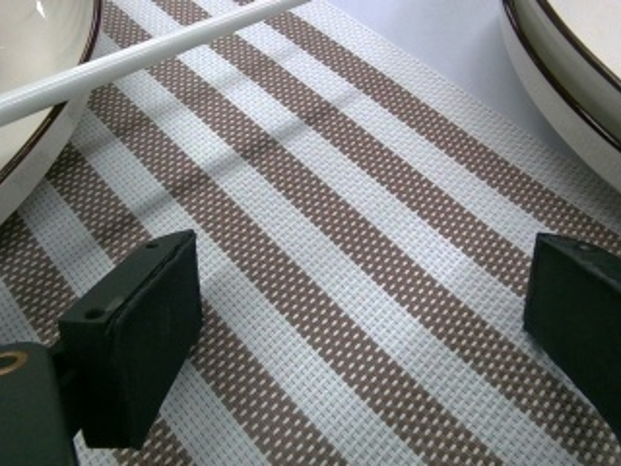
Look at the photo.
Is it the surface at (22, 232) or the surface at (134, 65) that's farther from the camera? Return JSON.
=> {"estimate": "surface at (22, 232)"}
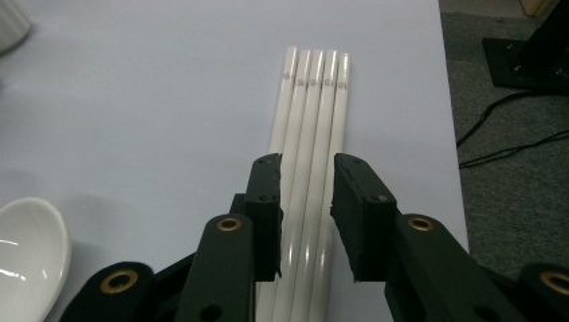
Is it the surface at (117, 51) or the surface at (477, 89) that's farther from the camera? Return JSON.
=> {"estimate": "surface at (477, 89)"}
